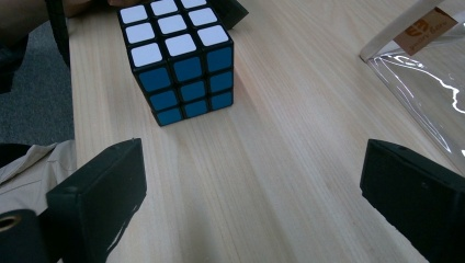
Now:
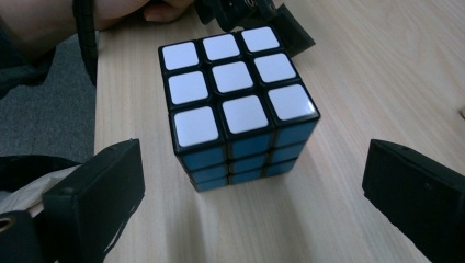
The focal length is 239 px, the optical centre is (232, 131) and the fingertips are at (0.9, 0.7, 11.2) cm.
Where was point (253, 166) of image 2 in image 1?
[198, 94]
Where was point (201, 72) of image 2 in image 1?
[149, 23]
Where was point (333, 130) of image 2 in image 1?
[266, 76]
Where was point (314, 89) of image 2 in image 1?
[250, 48]
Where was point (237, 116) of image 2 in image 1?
[174, 46]
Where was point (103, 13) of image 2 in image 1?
[70, 0]
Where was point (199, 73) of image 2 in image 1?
[148, 24]
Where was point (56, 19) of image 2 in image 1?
[29, 6]
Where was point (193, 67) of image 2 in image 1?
[143, 20]
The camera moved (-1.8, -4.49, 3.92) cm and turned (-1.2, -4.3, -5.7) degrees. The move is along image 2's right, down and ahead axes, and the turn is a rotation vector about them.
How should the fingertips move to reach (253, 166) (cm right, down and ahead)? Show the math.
In image 1: (198, 94)
Lens distortion: small
With the camera's turn undone = (198, 94) rotated by (1.2, 4.3, 5.7) degrees = (220, 87)
Parallax in y = 87 - 166 = -79 px
Pixels from centre = 87 - 131 = -44 px
Depth = (focal length · move down - pixels from centre · move ahead) / parallax = (239 · (-4.49) - (-44) · 3.92) / (-79) = (-1073.11 - (-172.48)) / (-79) = -900.63 / (-79) = 11.4 cm
Right of the camera = (x - centre x) · depth / focal length = (253 - 232) · 11.4 / 239 = 1.0 cm
Down from the camera = (y - centre y) · depth / focal length = (166 - 131) · 11.4 / 239 = 1.7 cm
From the fingertips = (right, down, depth) - fingertips = (1.0, 1.7, 11.4) - (0.9, 0.7, 11.2) = (0.1, 1.0, 0.2) cm
Between the fingers? maybe
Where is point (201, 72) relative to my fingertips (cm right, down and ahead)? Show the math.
In image 1: (149, 23)
Lens distortion: small
With the camera's turn undone = (149, 23) rotated by (1.2, 4.3, 5.7) degrees = (179, 13)
Parallax in y = 13 - 72 = -59 px
Pixels from centre = 13 - 131 = -118 px
Depth = (focal length · move down - pixels from centre · move ahead) / parallax = (239 · (-4.49) - (-118) · 3.92) / (-59) = (-1073.11 - (-462.56)) / (-59) = -610.55 / (-59) = 10.3 cm
Right of the camera = (x - centre x) · depth / focal length = (201 - 232) · 10.3 / 239 = -1.3 cm
Down from the camera = (y - centre y) · depth / focal length = (72 - 131) · 10.3 / 239 = -2.5 cm
From the fingertips = (right, down, depth) - fingertips = (-1.3, -2.5, 10.3) - (0.9, 0.7, 11.2) = (-2.2, -3.2, -0.9) cm
Between the fingers? no
